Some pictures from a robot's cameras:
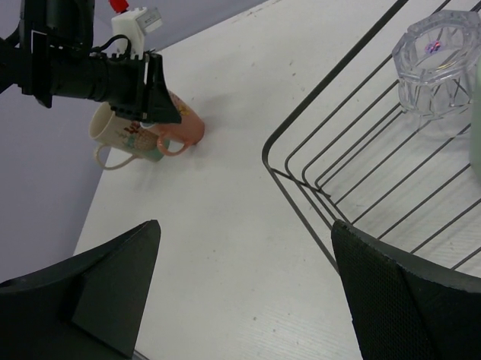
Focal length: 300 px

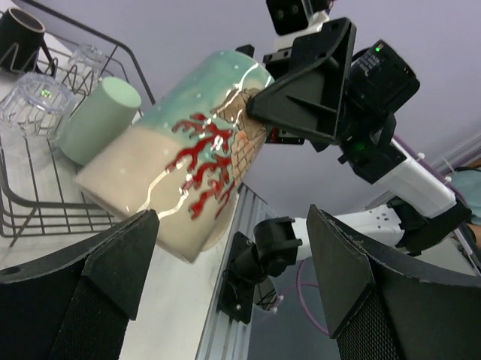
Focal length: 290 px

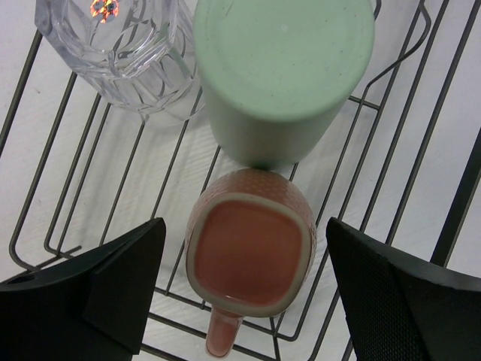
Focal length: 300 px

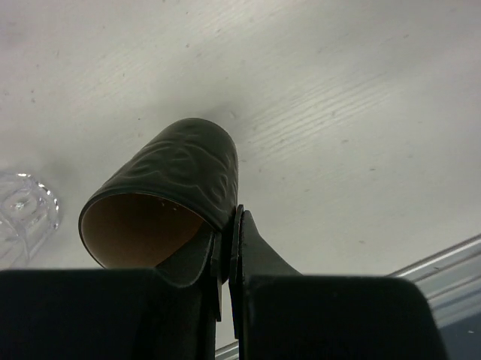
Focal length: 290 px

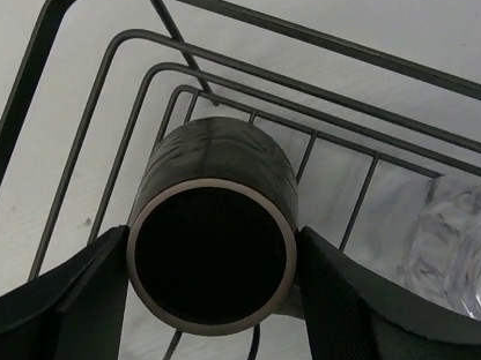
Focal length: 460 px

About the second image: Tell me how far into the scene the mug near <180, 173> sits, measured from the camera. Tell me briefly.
Its depth is about 17.1 cm.
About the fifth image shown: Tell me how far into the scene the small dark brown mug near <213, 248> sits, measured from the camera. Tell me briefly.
Roughly 13.5 cm from the viewpoint.
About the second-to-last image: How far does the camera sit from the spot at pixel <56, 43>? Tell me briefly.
I'd estimate 19.4 cm.
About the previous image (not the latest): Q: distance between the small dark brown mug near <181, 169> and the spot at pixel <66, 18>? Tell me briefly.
approx 14.9 cm
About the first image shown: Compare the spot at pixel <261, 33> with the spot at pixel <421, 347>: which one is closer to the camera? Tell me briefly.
The spot at pixel <421, 347> sits closer.
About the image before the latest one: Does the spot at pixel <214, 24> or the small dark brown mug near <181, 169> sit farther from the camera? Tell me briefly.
That would be the spot at pixel <214, 24>.
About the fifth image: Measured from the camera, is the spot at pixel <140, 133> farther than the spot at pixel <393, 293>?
Yes
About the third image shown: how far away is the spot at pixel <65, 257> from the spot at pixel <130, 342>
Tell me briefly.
It comes to 17.6 cm.
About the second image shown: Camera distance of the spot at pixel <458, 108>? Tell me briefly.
67.1 cm.
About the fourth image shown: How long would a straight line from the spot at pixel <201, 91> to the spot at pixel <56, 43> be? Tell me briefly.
Best guess: 10.1 cm.
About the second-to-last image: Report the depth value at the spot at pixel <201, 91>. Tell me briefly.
Its depth is about 21.1 cm.
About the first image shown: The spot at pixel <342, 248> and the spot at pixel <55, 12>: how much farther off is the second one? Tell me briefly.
Depth difference is 19.8 cm.
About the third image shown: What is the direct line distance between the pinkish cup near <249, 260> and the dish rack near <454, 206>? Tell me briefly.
The distance is about 10.4 cm.
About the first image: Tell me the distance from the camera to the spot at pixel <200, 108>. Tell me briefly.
Close to 62.6 cm.
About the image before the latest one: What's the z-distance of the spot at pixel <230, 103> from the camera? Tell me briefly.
It's roughly 21.5 cm from the lens.
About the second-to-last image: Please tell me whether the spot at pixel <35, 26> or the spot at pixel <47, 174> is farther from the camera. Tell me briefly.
The spot at pixel <47, 174>.
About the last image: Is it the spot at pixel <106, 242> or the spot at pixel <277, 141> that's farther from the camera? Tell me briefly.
Probably the spot at pixel <277, 141>.
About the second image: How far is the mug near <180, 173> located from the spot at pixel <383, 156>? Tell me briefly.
It's about 27.3 cm.
